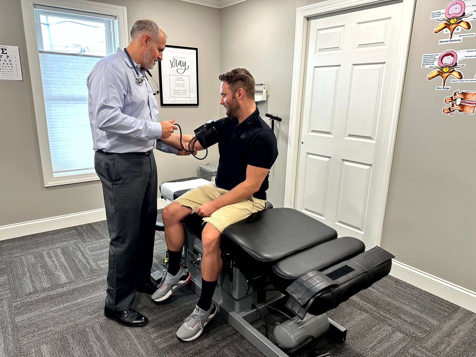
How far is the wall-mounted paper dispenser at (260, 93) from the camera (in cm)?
322.5
